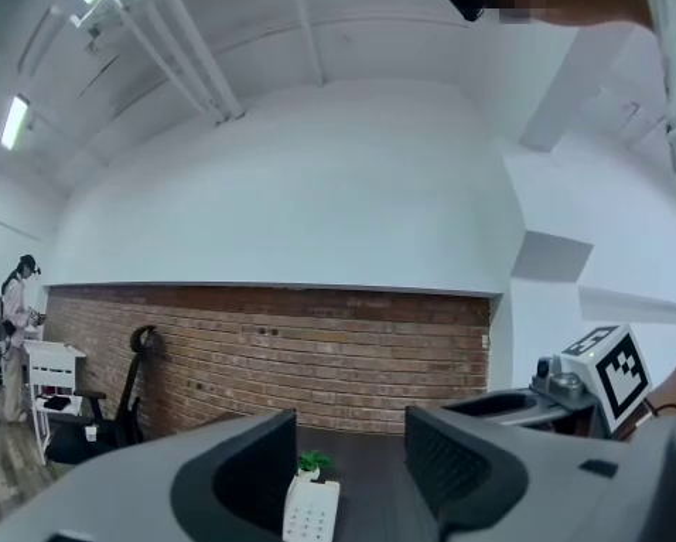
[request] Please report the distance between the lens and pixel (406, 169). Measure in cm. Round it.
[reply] It's 105 centimetres away.
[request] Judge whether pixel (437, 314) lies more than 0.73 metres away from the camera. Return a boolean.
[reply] True
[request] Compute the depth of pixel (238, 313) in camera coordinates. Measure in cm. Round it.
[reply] Looks like 108 centimetres.
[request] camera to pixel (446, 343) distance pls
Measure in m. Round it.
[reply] 0.88 metres.
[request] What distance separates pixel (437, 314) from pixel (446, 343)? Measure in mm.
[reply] About 140 millimetres apart.
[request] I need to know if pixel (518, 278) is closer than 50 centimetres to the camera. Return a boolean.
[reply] False
